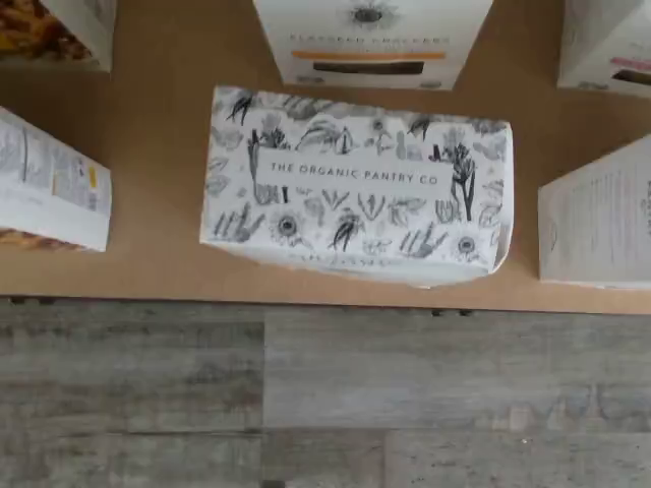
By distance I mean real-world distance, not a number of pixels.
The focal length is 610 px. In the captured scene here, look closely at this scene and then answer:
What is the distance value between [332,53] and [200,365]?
10.46 inches

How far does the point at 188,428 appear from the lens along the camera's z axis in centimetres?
48.9

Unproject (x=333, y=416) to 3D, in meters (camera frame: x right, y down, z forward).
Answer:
(-0.001, 0.128, 0.488)

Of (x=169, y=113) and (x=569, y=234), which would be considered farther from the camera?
(x=169, y=113)

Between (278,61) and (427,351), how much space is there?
0.819 feet

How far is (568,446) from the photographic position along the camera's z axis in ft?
1.58

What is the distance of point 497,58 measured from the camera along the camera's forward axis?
0.44m

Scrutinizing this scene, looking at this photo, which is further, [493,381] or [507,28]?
[493,381]

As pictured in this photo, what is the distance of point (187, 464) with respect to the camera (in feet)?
1.60

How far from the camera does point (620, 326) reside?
48.8 centimetres

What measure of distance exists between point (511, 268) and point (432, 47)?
0.521 feet

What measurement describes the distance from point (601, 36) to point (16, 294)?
1.342 feet

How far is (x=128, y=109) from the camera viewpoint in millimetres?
434

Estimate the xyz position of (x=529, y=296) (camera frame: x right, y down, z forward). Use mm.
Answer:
(134, 28, 422)

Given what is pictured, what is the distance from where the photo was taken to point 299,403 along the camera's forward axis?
1.605 ft

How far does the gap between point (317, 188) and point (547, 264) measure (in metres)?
0.22

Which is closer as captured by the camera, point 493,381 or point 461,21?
point 461,21

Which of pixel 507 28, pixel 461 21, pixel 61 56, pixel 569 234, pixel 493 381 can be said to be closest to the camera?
pixel 461 21

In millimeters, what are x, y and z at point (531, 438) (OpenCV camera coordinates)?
(154, 143, 482)

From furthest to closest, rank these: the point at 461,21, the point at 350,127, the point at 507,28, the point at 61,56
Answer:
1. the point at 507,28
2. the point at 61,56
3. the point at 461,21
4. the point at 350,127

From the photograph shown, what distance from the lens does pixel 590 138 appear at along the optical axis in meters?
0.43

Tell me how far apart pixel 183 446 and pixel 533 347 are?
28.8cm

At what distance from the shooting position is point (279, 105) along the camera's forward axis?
244 millimetres
